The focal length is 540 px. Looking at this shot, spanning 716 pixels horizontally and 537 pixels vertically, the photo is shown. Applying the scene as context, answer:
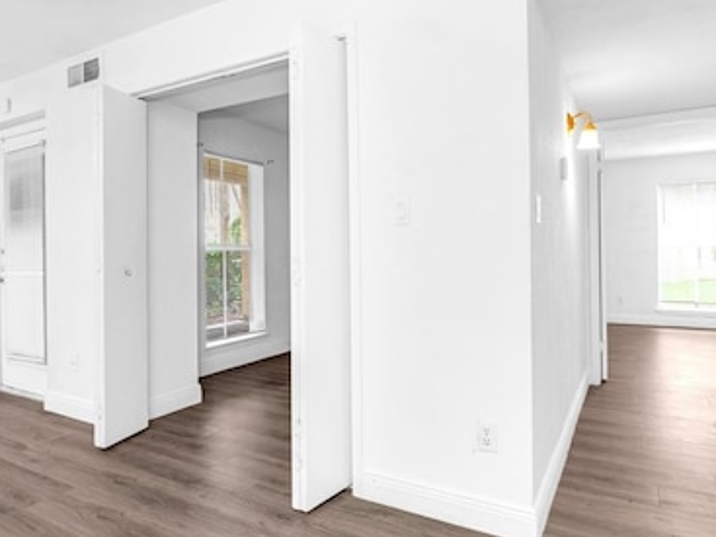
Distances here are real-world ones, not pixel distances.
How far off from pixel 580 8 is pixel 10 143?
4.43 metres

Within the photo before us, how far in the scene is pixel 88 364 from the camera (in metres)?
3.68

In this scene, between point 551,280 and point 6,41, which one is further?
point 6,41

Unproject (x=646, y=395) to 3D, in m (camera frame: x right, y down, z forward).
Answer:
(2.27, 1.00, 4.65)

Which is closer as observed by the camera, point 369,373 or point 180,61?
point 369,373

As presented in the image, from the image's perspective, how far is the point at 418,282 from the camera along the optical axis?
2.43 meters

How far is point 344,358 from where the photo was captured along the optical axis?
2627 millimetres

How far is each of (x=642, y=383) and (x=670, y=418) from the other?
1127mm

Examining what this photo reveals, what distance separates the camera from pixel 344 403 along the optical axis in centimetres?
264

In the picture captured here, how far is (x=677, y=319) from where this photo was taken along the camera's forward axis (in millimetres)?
8956

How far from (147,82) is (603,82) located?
10.5ft

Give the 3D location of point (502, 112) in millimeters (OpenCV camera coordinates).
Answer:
(568, -634, 2231)

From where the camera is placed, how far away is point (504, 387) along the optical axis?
2.29m

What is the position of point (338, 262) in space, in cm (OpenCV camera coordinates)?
(-11, -3, 259)

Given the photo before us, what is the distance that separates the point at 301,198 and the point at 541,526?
66.0 inches

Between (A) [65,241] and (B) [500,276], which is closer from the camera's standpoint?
(B) [500,276]

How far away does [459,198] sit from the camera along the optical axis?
2.33 meters

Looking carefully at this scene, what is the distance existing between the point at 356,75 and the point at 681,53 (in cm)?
229

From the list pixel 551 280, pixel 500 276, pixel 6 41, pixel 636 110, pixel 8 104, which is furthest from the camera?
pixel 636 110

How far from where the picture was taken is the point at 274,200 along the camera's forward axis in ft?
19.2

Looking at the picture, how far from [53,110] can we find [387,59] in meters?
2.82

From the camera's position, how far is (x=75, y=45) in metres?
3.48

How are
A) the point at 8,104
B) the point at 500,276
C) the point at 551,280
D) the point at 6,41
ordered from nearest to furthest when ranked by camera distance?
the point at 500,276
the point at 551,280
the point at 6,41
the point at 8,104
